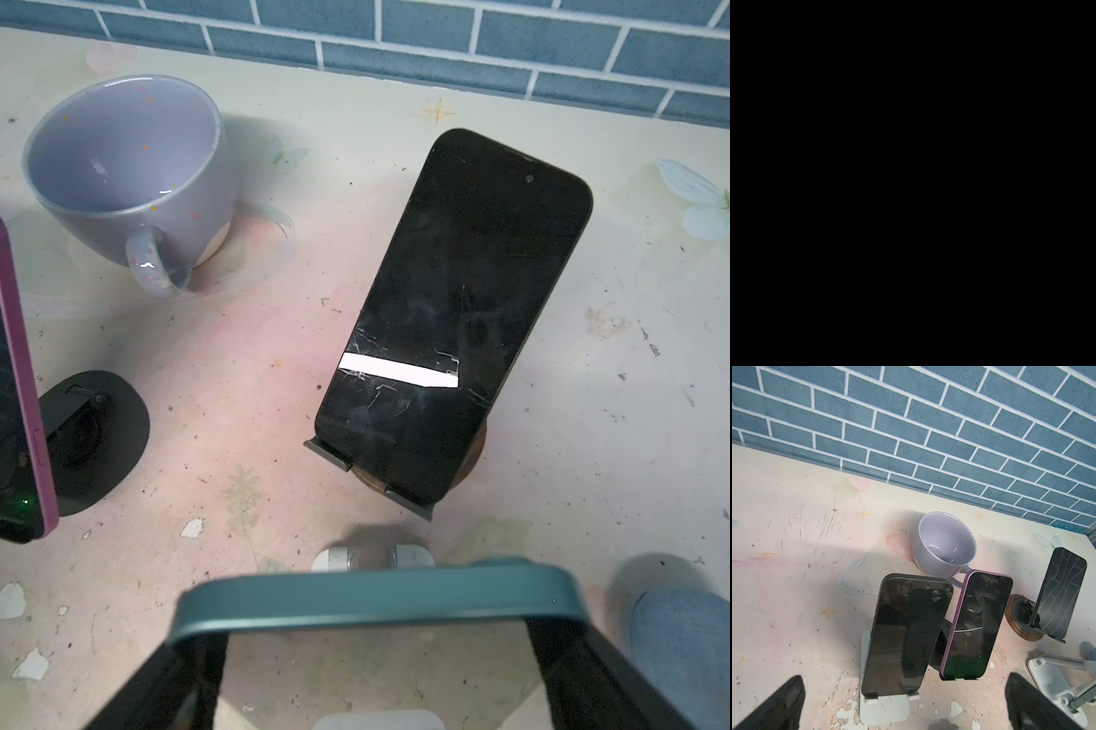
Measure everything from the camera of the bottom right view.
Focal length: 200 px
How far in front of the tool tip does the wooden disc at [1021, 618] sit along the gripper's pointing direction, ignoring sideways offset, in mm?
Around 260 mm to go.

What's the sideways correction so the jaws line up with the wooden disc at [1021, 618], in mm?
From here, 244 mm to the right.

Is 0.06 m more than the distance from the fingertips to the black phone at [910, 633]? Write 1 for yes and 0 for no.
0

